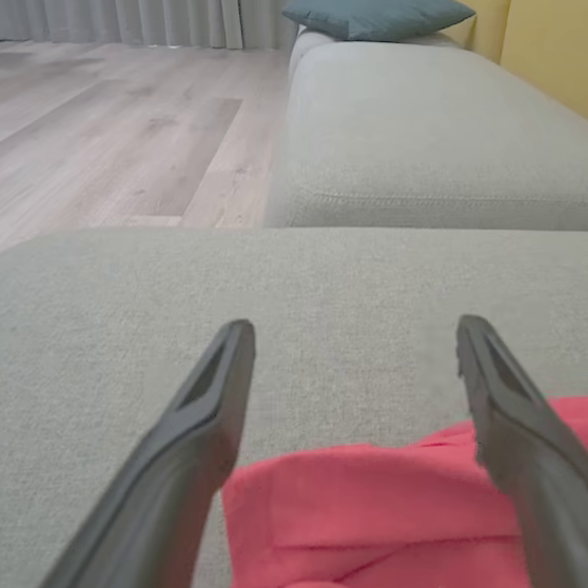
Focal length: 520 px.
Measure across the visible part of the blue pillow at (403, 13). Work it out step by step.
True span ≈ 65.1 cm
Opposite edges: (281, 13), (475, 13)
Span in pixels = 475 - 281 = 194 px
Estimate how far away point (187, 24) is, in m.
3.391
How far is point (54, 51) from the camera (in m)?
3.136
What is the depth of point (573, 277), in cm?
38.6
